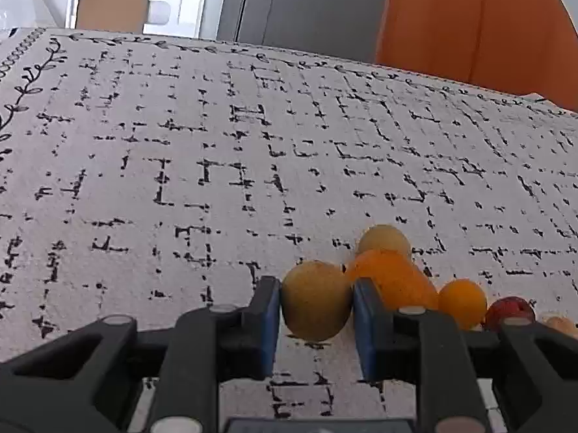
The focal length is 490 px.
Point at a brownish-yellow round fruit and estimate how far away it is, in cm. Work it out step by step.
Pixel: (315, 290)
Edge pixels: (316, 260), (316, 341)
Span in the image = 341 − 260 = 81 px
Real span ≈ 2.4 cm
Depth = focal length × real span / span in the image = 490 × 2.4 / 81 = 14.5 cm
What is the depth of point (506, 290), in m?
0.25
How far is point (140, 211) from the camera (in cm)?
22.5
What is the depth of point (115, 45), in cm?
39.2
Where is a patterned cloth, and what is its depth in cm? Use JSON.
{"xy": [83, 178], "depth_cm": 23.4}
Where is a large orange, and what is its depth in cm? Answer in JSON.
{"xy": [401, 284], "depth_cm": 18.4}
